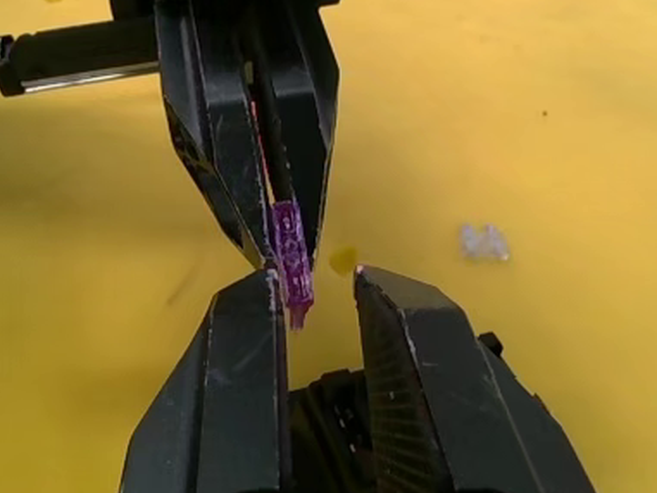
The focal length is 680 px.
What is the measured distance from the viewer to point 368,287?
0.331 ft

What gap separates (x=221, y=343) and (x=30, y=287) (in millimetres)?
179

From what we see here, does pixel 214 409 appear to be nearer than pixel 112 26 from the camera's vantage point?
Yes

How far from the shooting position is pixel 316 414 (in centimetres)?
19.3

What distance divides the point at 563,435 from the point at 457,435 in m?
0.011

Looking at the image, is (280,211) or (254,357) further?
(280,211)

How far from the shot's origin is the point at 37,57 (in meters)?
0.162

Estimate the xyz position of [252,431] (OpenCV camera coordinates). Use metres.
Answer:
(-0.007, 0.017, 0.065)

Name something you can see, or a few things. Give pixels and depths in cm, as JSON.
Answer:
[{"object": "pale whitish fuse", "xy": [483, 242], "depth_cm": 29.1}]

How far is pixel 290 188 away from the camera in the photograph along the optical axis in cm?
12.0

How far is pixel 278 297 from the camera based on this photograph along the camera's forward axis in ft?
0.281

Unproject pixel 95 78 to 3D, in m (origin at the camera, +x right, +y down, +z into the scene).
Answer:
(-0.059, -0.043, 0.168)

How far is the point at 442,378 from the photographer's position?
0.073 meters

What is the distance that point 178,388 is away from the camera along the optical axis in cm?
7.2

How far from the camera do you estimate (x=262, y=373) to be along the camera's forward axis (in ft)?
0.233

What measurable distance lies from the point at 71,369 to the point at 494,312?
0.499 ft

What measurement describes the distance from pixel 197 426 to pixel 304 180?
0.062 metres

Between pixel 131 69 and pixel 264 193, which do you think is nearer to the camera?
pixel 264 193
